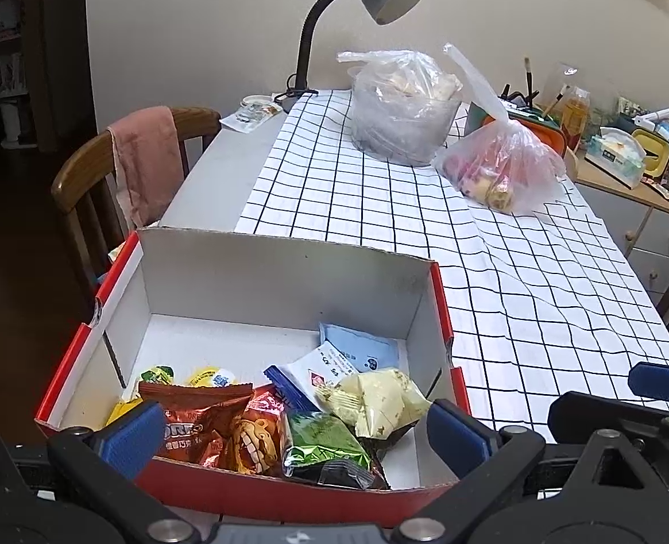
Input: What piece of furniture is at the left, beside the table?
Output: Chair
Input: Measure the checked cloth @ (503, 275) to the light blue sachet @ (359, 347), straight line.
Output: 27.1 centimetres.
Input: Find the depth of the light blue sachet @ (359, 347).
Output: 41.5 centimetres.
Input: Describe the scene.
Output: A gripper with black and blue fingers is positioned at an open red and white box holding colourful snack packets. Behind it is a table with a black-and-white checked cloth, two plastic bags and a desk lamp. A wooden chair with a pink cloth over its back stands to the left.
Input: Estimate the camera's range to the pale yellow packet @ (382, 398).
Output: 30.1 centimetres.
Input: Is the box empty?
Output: No, it has several packets in it.
